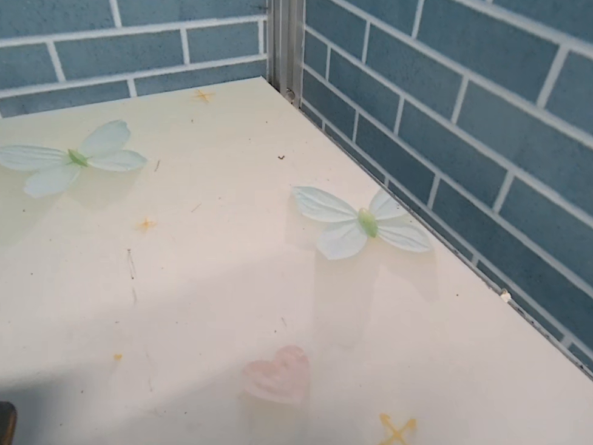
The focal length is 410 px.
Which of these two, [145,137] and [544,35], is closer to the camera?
[544,35]

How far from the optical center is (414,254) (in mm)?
289

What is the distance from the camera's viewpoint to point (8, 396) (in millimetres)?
202

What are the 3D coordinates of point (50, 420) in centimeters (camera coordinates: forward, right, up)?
(19.4, -11.6, -8.8)

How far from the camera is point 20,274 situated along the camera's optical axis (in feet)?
0.854

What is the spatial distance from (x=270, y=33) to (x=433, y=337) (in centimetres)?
38.8

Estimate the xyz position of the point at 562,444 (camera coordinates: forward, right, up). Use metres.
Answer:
(0.193, 0.135, -0.105)

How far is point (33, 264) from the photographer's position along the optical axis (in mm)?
266

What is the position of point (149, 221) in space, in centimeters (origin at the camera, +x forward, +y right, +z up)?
(30.2, -10.5, -0.1)

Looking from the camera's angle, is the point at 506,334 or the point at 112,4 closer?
the point at 506,334

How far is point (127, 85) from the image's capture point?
1.481 feet

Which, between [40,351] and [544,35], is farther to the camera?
[544,35]

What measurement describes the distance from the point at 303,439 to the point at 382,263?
12.9 centimetres

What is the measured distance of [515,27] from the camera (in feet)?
0.876

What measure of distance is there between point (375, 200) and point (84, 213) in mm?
220

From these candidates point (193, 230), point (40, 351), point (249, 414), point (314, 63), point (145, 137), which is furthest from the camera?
point (314, 63)

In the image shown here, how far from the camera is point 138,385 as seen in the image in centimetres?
20.8

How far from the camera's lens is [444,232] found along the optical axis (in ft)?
1.214

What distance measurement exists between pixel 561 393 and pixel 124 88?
459mm

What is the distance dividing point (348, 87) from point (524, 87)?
202 mm

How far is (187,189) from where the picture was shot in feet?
1.090

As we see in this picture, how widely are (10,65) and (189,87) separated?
165 millimetres

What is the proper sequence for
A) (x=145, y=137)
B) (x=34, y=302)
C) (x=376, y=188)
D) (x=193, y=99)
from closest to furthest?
(x=34, y=302)
(x=376, y=188)
(x=145, y=137)
(x=193, y=99)
